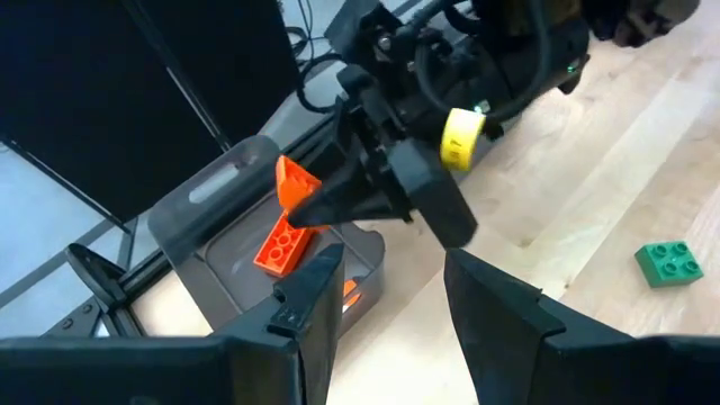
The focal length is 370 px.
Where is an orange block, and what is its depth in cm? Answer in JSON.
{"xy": [281, 252], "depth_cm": 34.4}
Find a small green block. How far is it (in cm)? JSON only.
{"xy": [666, 259], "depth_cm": 29.8}
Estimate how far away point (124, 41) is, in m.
1.066
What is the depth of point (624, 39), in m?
0.213
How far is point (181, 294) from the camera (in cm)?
36.9
